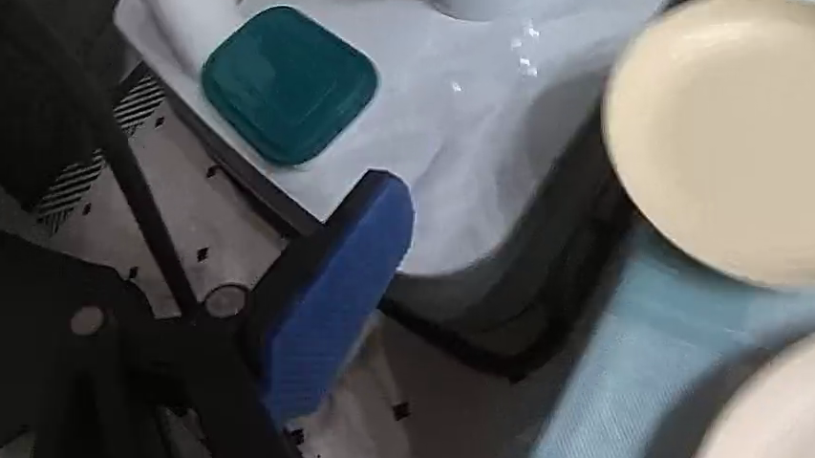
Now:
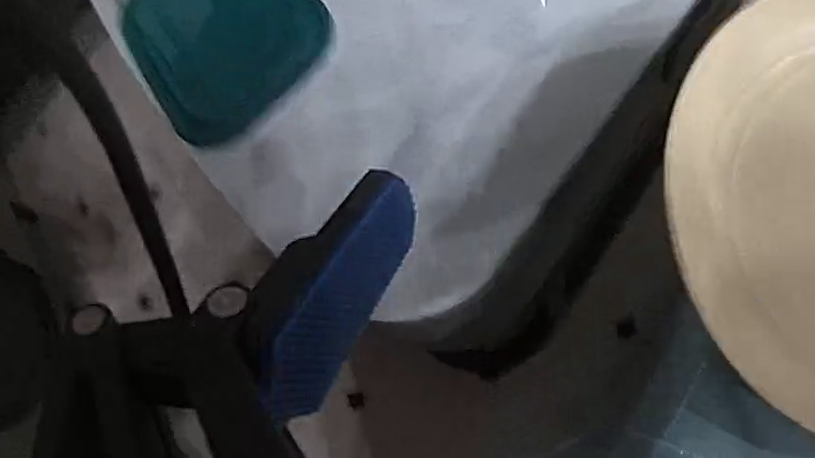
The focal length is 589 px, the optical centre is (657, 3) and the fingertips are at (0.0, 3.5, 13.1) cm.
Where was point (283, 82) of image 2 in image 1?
[346, 115]
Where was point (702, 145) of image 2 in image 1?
[630, 122]
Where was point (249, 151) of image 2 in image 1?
[320, 170]
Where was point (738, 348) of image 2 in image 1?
[672, 231]
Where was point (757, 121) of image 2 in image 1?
[668, 102]
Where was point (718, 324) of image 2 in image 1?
[657, 220]
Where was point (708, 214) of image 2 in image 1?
[641, 166]
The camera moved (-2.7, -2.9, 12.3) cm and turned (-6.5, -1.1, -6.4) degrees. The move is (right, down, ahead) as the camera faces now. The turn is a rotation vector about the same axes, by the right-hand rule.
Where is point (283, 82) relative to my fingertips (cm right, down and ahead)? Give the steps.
Match in image 1: (346, 115)
Lens distortion: too large to triangulate
Depth ≈ 25.6 cm
Right of the camera ≈ -19.2 cm
Down from the camera ≈ 4.1 cm
Offset = (right, down, depth) - fingertips = (-19.2, 4.1, 25.6) - (0.0, 3.5, 13.1) = (-19.2, 0.6, 12.5) cm
Is that point where the fingertips would close? no
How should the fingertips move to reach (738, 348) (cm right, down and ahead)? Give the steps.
Match in image 1: (672, 231)
Lens distortion: too large to triangulate
Depth ≈ 14.5 cm
Right of the camera ≈ 2.3 cm
Down from the camera ≈ 9.8 cm
Offset = (right, down, depth) - fingertips = (2.3, 9.8, 14.5) - (0.0, 3.5, 13.1) = (2.3, 6.3, 1.4) cm
Is that point where the fingertips would close? no
